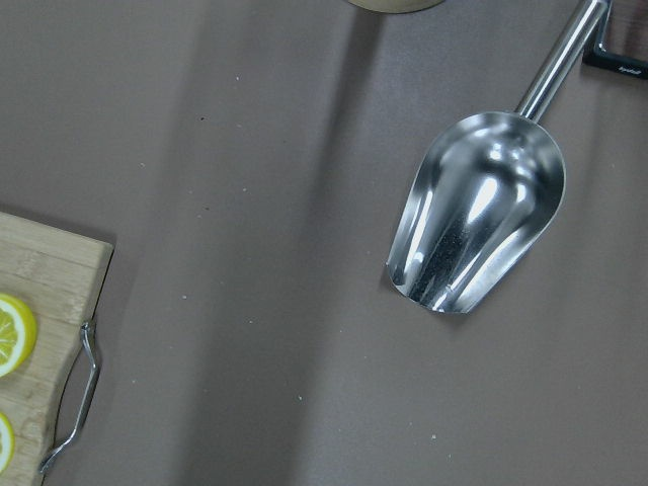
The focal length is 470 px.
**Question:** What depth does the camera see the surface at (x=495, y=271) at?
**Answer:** about 33.2 cm

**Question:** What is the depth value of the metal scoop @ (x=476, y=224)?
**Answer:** about 33.7 cm

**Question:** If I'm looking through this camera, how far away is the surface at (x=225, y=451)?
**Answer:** about 35.7 cm

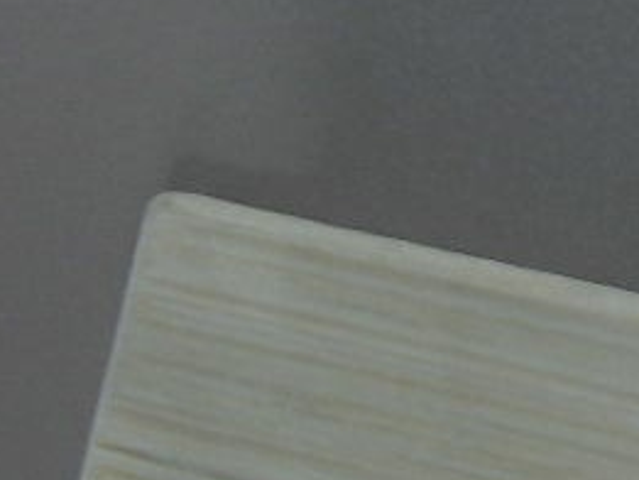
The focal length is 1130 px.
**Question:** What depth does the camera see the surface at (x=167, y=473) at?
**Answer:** about 19.2 cm

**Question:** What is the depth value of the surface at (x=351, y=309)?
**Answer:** about 18.4 cm

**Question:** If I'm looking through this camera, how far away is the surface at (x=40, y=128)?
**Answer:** about 21.6 cm

